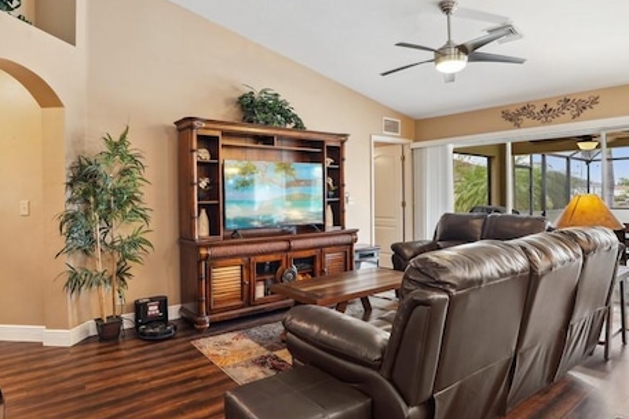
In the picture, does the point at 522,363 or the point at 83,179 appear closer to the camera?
the point at 522,363

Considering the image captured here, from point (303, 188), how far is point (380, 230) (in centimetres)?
290

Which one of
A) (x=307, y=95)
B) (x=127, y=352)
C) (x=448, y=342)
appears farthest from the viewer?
(x=307, y=95)

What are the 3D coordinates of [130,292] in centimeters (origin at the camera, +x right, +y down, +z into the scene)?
(-185, 83, 408)

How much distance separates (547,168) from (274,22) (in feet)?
15.1

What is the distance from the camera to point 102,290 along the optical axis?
3783mm

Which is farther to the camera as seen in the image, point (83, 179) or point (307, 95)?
point (307, 95)

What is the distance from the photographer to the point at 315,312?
82.0 inches

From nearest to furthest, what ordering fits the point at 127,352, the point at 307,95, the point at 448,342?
the point at 448,342
the point at 127,352
the point at 307,95

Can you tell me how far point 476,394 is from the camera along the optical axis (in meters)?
1.92

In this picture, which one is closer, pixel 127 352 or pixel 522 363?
pixel 522 363

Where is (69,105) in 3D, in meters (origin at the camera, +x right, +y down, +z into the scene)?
(-2.18, -0.93, 3.57)

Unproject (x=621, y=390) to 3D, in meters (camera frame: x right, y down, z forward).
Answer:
(2.05, 1.21, 2.61)

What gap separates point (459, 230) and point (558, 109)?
2068 millimetres

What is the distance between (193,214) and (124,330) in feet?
4.25

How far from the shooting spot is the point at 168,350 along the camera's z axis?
137 inches

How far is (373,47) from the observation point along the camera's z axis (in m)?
4.57

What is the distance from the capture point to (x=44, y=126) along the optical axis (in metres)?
3.57

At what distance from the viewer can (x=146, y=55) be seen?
162 inches

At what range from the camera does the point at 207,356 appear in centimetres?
334

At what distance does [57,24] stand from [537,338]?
4551 mm

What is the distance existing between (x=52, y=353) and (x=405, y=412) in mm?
3172

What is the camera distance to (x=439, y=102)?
597 cm
